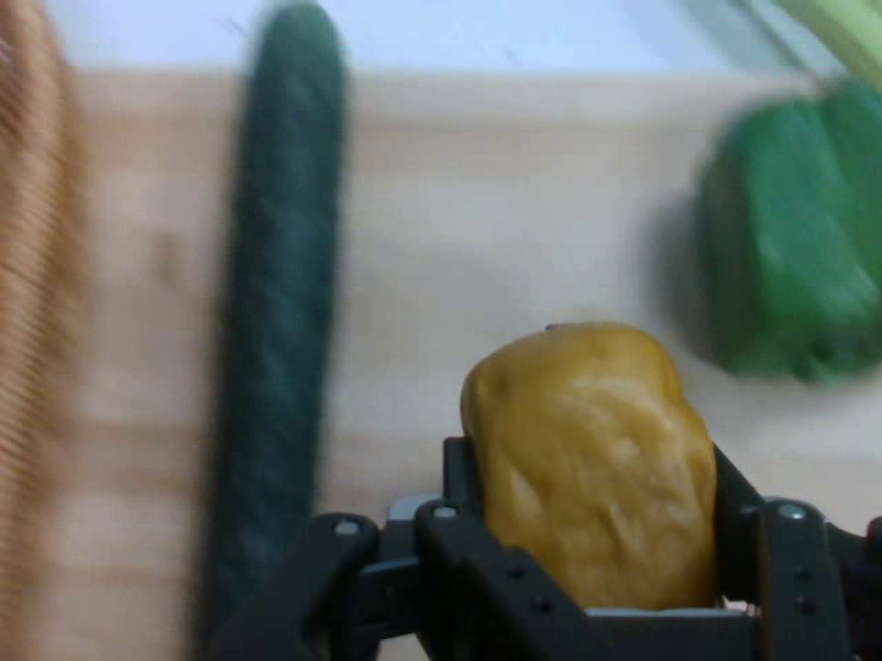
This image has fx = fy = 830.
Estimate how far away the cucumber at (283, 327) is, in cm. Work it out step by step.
Actual span: about 3.5 cm
Edges: (223, 323), (331, 331)
Span in pixels = sqrt((331 - 223)^2 + (331 - 323)^2) = 108 px
Distance = focal length * actual span / span in pixels = 830 * 3.5 / 108 = 26.9 cm
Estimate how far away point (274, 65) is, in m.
0.289
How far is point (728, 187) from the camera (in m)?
0.248
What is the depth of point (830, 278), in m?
0.225
